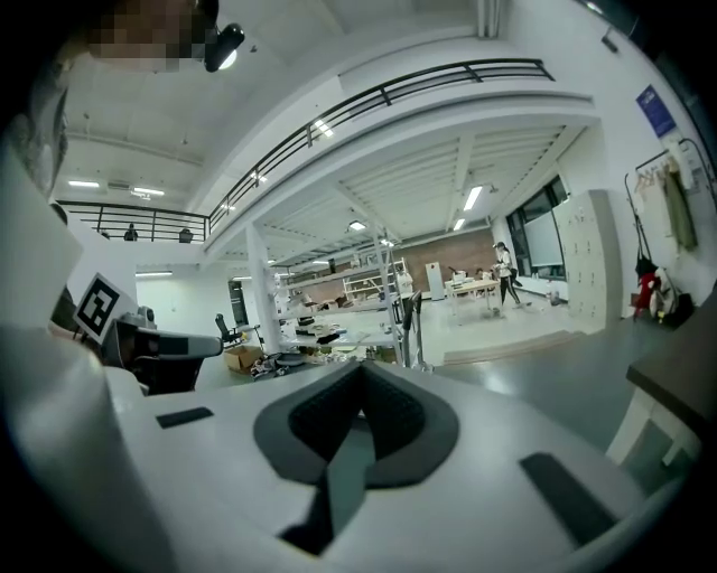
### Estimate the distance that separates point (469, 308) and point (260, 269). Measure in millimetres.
4984 millimetres

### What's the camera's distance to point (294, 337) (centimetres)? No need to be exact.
269 centimetres

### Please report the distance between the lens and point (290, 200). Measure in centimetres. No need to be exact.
224 centimetres

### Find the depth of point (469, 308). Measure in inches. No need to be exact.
162 inches

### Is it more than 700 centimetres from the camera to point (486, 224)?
No

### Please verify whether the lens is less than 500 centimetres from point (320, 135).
Yes

